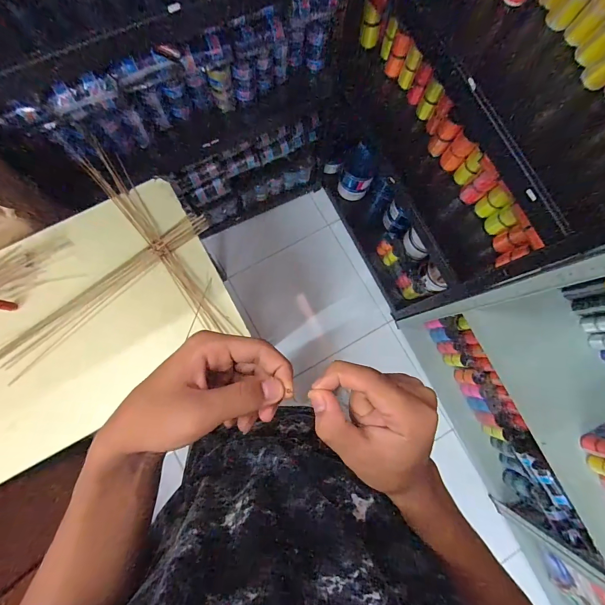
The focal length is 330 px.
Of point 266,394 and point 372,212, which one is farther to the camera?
point 372,212

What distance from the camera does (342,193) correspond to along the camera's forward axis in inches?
54.40

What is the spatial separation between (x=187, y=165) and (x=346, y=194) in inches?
26.26

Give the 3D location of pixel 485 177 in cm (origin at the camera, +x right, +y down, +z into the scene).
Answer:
(44.9, -30.5, 79.7)

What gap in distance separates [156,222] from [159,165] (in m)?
0.372

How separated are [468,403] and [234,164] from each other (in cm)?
122.5

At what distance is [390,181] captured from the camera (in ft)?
4.007

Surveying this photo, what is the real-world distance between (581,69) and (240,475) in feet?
2.726

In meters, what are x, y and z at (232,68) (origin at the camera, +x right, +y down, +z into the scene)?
(-0.169, -0.565, 0.788)

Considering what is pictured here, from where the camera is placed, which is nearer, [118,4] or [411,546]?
[411,546]

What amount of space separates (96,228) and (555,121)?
3.048 ft

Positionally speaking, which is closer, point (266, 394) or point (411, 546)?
point (266, 394)

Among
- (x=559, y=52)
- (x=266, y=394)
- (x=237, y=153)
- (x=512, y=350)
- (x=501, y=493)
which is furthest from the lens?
(x=501, y=493)

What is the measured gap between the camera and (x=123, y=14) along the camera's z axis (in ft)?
1.967

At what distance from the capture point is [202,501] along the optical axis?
30.7 cm

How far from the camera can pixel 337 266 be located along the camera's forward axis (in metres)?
1.495

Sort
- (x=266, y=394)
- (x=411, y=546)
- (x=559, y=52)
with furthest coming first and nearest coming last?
1. (x=559, y=52)
2. (x=411, y=546)
3. (x=266, y=394)

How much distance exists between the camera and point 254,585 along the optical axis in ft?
0.671

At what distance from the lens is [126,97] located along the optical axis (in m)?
0.755

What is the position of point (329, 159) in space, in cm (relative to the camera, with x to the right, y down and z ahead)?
(11.1, -57.8, 131.4)

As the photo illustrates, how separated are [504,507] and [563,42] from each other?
1439mm

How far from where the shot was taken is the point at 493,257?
87.6cm

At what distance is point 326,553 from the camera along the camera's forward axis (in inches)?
9.39
